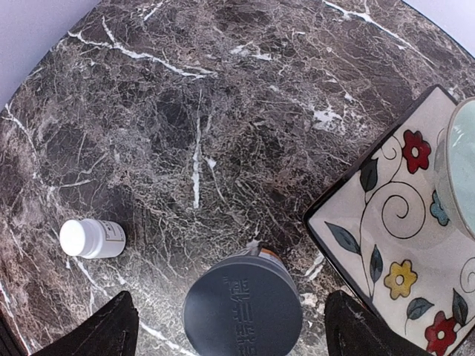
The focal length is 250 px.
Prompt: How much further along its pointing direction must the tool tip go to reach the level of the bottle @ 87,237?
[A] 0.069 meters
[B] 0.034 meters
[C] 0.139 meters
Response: A

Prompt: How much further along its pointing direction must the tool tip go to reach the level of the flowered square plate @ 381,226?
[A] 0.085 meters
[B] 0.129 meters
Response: A

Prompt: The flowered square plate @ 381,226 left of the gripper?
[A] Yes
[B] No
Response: B

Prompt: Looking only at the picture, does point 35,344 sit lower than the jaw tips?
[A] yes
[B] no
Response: A

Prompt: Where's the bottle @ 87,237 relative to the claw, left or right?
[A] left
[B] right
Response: A

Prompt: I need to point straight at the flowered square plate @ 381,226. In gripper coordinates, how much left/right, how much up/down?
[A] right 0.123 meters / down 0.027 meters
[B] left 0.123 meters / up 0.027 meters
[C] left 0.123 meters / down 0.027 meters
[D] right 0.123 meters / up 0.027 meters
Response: A

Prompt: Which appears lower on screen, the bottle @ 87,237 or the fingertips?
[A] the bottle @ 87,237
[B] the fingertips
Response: B

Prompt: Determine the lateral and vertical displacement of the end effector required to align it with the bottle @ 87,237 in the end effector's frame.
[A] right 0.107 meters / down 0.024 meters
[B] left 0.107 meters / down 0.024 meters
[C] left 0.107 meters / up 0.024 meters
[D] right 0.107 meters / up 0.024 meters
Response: B

